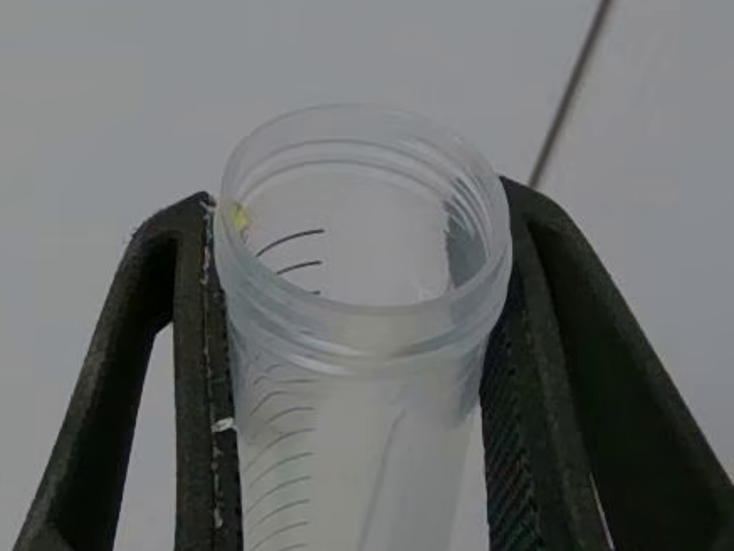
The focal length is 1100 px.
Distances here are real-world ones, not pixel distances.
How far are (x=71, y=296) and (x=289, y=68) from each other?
0.342ft

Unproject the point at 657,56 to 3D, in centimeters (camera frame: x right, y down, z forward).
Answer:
(8.2, -6.3, 32.3)

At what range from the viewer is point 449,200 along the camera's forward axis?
172 mm

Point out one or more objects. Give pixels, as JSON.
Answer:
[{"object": "empty clear test tube", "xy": [351, 393]}]

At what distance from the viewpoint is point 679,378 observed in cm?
36.0

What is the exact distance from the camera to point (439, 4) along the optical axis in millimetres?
317

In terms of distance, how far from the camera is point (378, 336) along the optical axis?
0.147 m

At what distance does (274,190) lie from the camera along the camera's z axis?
17.4cm

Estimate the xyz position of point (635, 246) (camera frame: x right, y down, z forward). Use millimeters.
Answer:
(81, -9, 345)

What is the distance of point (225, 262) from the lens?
0.153 metres

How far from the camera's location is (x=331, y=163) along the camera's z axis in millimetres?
175

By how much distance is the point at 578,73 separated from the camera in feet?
1.061
